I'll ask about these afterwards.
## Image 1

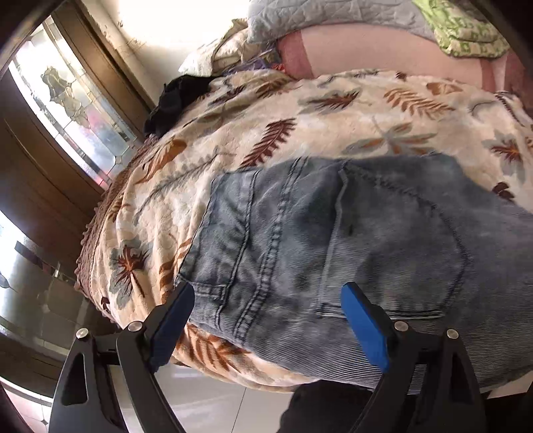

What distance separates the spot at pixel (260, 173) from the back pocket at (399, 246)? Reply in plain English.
They're about 14 cm apart.
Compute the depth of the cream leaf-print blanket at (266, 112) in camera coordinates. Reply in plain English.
Looks like 39 cm.
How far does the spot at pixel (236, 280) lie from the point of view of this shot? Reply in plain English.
Roughly 17 cm from the viewpoint.
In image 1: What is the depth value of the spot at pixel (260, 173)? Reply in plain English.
19 cm, roughly.
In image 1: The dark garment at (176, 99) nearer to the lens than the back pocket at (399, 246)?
no
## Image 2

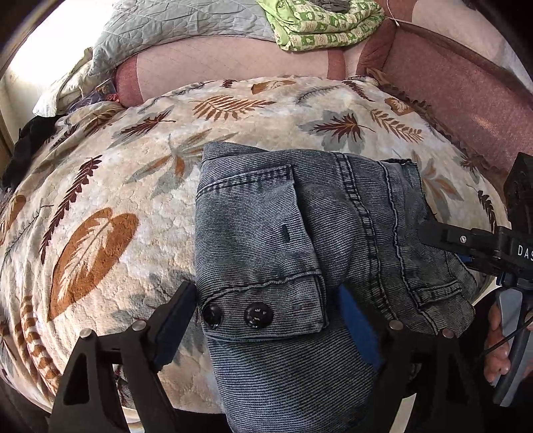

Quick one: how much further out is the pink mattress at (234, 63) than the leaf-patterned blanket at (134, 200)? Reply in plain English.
The pink mattress at (234, 63) is 26 cm farther back.
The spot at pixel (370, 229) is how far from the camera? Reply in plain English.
Maybe 12 cm.
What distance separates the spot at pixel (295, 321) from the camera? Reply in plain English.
Close to 9 cm.
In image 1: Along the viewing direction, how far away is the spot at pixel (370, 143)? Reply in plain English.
24 cm, roughly.
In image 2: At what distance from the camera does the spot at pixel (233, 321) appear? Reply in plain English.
Around 9 cm.
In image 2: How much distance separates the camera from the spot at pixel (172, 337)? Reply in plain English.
It's about 7 cm away.
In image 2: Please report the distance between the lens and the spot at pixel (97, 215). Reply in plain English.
The depth is 19 cm.
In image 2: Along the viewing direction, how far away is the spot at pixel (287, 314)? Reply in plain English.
Its depth is about 9 cm.
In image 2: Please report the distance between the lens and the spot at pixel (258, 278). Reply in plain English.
It's roughly 11 cm from the lens.
